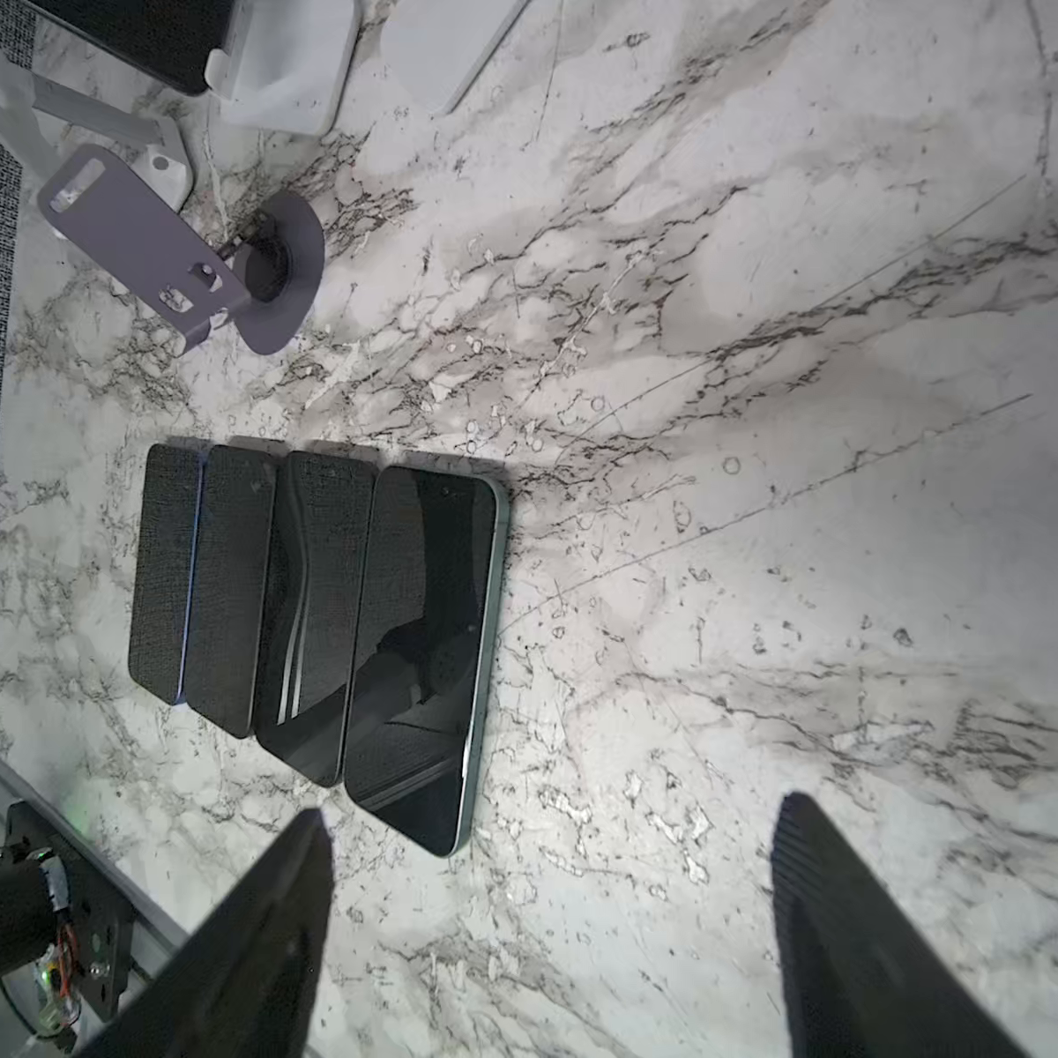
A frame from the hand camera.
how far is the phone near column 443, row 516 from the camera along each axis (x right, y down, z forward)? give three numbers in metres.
(-0.031, 0.003, 0.247)
